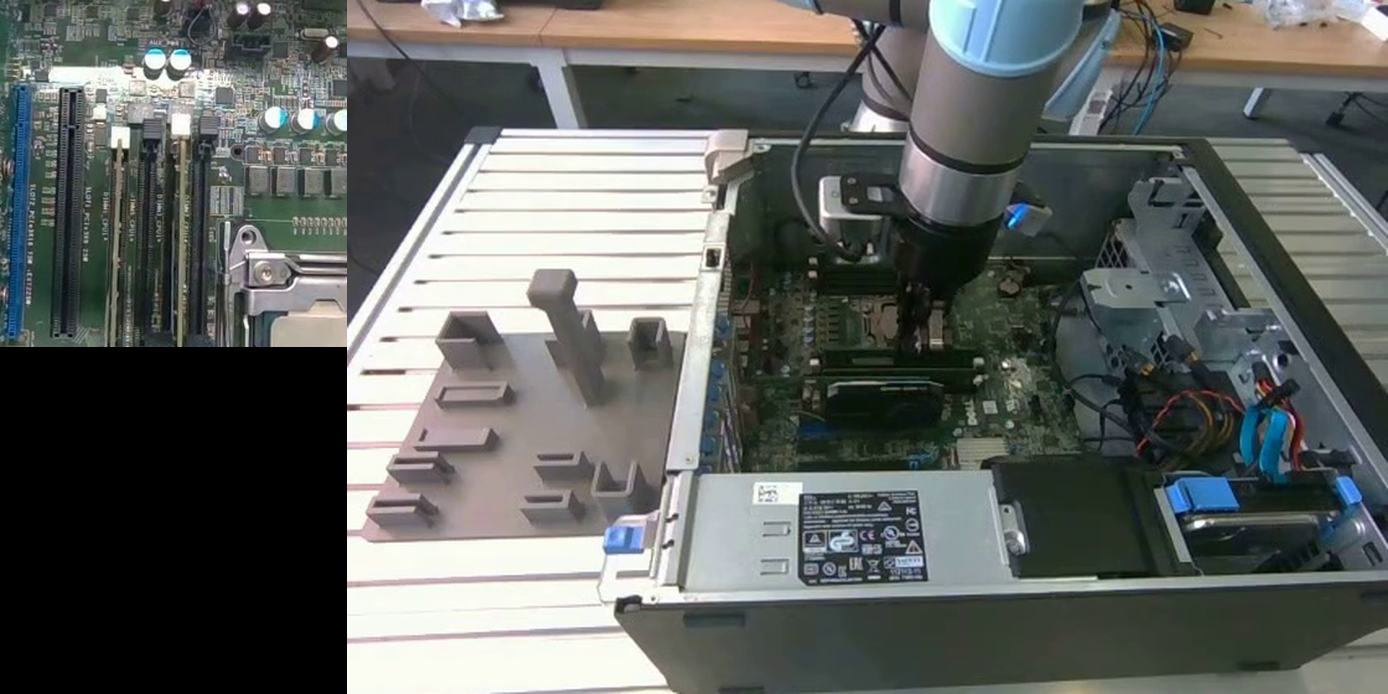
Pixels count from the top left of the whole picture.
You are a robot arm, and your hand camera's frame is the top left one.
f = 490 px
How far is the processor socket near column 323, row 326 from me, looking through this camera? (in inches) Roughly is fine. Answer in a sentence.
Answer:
The processor socket near column 323, row 326 is at a depth of 7 in.
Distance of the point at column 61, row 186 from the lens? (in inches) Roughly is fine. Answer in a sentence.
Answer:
The point at column 61, row 186 is at a depth of 7 in.
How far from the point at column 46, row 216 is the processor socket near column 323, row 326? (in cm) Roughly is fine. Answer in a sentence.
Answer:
Going straight from the processor socket near column 323, row 326 to the point at column 46, row 216 covers 11 cm.
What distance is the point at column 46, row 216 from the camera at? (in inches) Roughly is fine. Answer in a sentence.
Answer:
The camera is separated from the point at column 46, row 216 by 7 in.
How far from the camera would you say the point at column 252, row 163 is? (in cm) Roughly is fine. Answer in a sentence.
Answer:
Measured from the camera, the point at column 252, row 163 is 19 cm away.
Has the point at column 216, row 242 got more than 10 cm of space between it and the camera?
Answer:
Yes.
